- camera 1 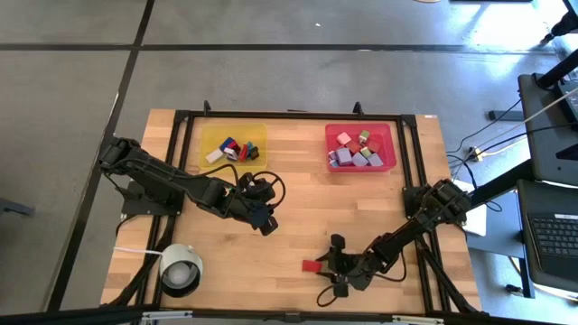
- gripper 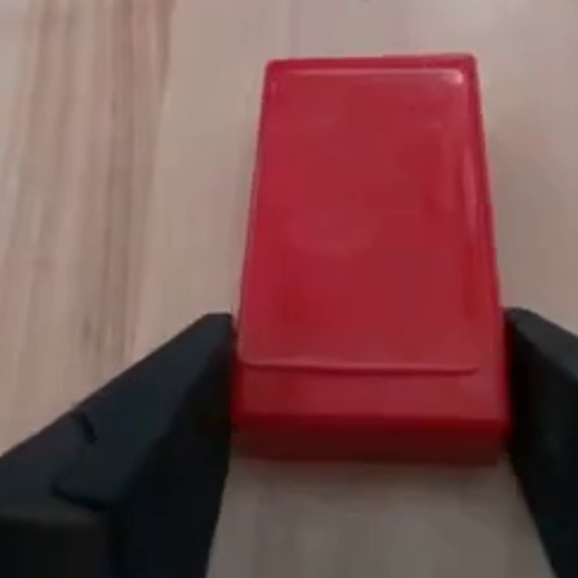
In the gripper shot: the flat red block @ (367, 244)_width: 32 millimetres
